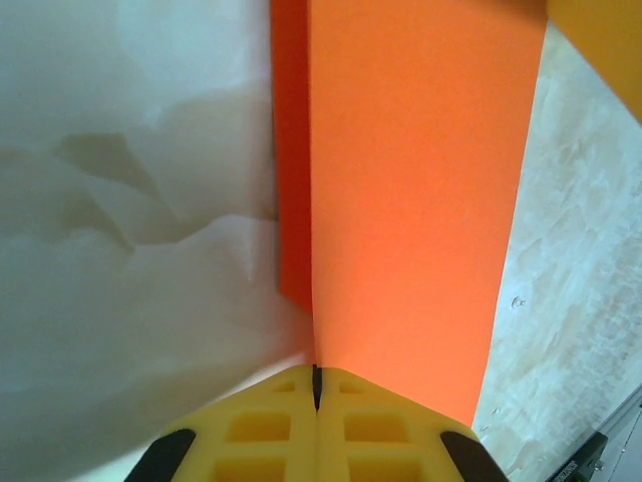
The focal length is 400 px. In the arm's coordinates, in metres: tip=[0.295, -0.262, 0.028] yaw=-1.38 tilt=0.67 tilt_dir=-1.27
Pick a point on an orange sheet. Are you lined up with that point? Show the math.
Orange sheet: at (422, 84)
Going straight down, the gripper lands at: (287, 360)
Error right in the picture ~ 0.043 m
Error up in the picture ~ 0.067 m
Picture right, in the arm's axes = (cos(yaw), sin(yaw)) = (cos(-1.38), sin(-1.38)) = (0.190, -0.982)
Picture up, in the arm's axes = (-sin(yaw), cos(yaw)) = (0.982, 0.190)
Move = error right * picture right + error up * picture up = 0.043 * (0.190, -0.982) + 0.067 * (0.982, 0.190) = (0.074, -0.029) m
Goal = tip + move = (0.295, -0.262) + (0.074, -0.029) = (0.369, -0.291) m
Distance to move = sqrt(0.074**2 + (-0.029)**2) = 0.079 m
Lined up (within 0.02 m)? 0.079 >= 0.02, so no
